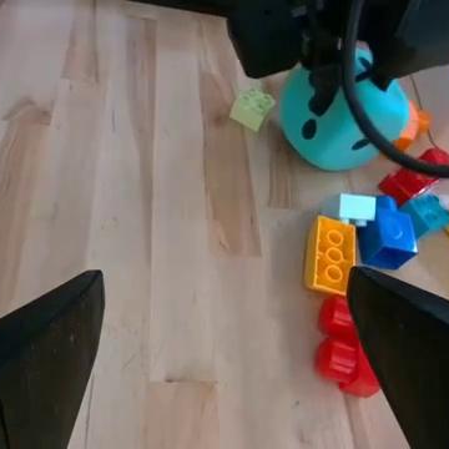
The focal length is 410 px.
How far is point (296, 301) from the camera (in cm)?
30.5
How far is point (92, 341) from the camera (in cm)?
9.7
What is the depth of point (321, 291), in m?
0.299
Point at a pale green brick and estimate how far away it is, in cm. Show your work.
Location: (252, 109)
Edge pixels: (236, 97), (266, 115)
Size in pixels = √((266 − 236)² + (115 − 97)²) = 35 px
Actual size ≈ 3.6 cm
Distance from the camera = focal length × actual size / size in pixels = 410 × 3.6 / 35 = 42.2 cm
